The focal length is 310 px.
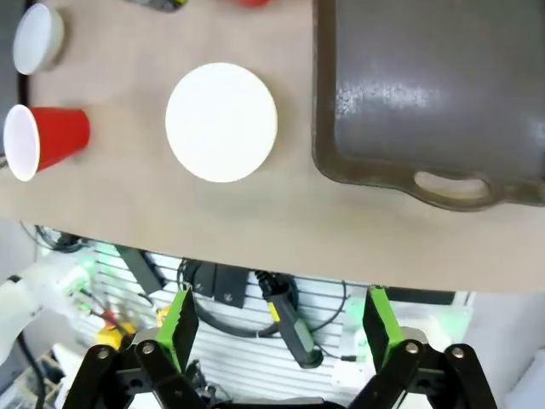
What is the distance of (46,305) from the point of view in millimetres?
560

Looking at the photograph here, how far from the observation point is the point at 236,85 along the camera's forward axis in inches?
10.30

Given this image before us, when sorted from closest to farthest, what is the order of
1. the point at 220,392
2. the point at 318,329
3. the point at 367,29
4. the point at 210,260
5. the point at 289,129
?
the point at 367,29, the point at 289,129, the point at 210,260, the point at 318,329, the point at 220,392

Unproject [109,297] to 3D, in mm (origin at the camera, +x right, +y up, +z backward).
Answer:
(-426, -220, -688)

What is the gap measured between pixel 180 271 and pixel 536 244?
1.914 ft

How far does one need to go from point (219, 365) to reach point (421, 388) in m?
0.68

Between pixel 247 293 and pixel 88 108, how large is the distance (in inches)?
16.48

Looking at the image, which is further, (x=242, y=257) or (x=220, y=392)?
(x=220, y=392)

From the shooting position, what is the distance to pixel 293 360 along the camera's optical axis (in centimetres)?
60.2

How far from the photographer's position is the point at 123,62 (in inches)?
12.90

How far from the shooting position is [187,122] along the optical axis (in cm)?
28.3

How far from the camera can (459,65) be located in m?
0.24

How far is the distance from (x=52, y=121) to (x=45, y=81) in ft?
0.53

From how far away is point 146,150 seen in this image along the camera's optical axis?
0.36 meters

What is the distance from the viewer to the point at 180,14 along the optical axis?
0.29 metres

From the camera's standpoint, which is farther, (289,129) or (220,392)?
(220,392)

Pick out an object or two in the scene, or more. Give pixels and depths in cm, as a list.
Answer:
- bowl [222, 122]: 27.8 cm

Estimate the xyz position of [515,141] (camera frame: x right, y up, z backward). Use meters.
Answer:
(0.249, 0.074, -0.249)
